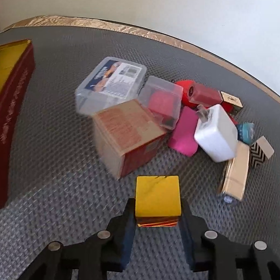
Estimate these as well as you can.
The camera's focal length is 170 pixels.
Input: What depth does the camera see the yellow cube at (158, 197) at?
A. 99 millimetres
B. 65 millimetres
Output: A. 99 millimetres
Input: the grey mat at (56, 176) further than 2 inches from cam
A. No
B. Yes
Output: B. Yes
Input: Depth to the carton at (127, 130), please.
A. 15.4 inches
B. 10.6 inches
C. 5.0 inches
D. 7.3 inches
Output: C. 5.0 inches
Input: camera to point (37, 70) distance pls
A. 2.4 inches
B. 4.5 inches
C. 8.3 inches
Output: C. 8.3 inches
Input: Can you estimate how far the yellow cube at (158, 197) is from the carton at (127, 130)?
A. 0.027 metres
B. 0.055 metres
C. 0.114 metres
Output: B. 0.055 metres
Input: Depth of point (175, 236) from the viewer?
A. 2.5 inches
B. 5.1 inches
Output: B. 5.1 inches
